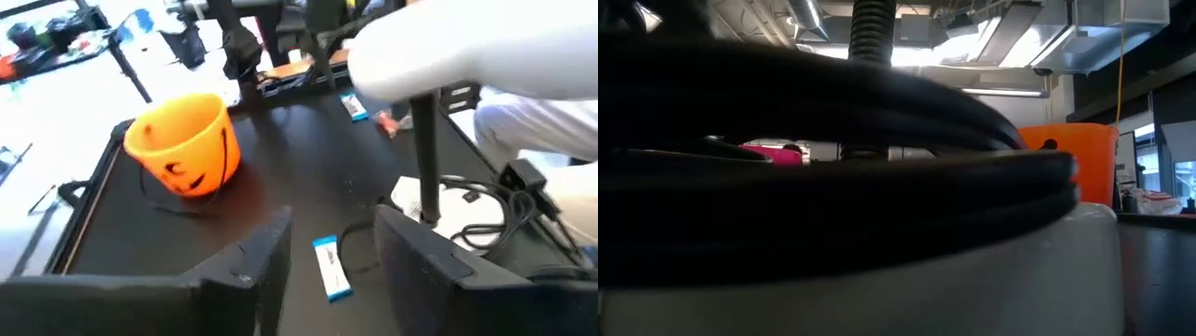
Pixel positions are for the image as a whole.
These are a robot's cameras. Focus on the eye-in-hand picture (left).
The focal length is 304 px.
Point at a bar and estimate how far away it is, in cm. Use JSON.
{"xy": [329, 267], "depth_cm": 40.2}
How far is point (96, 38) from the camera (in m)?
1.76
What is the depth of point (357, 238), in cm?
43.7
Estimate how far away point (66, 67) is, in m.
1.66
